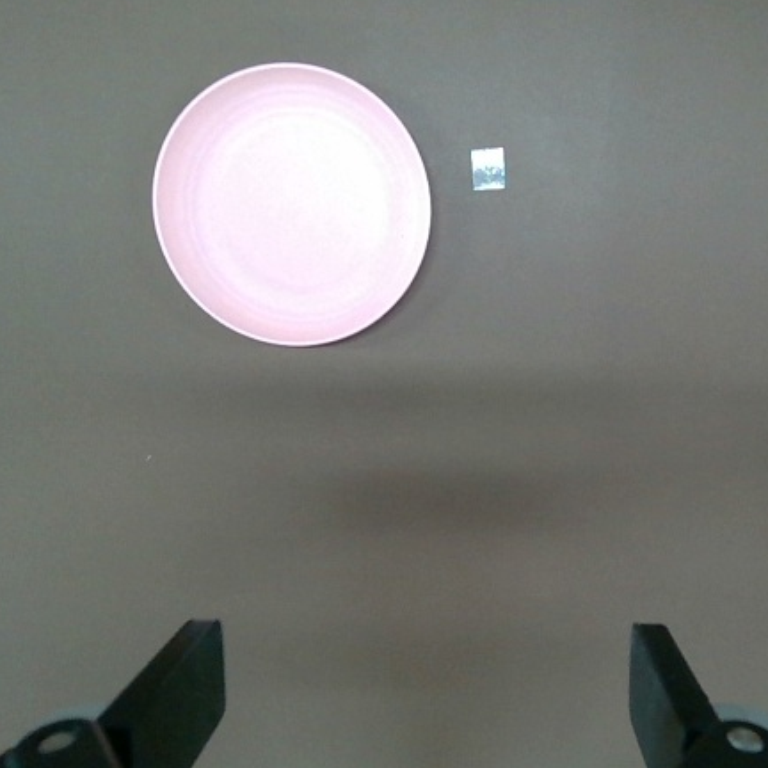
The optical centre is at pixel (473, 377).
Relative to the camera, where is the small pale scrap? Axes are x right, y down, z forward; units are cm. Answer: [1.2, -15.8, 51.5]
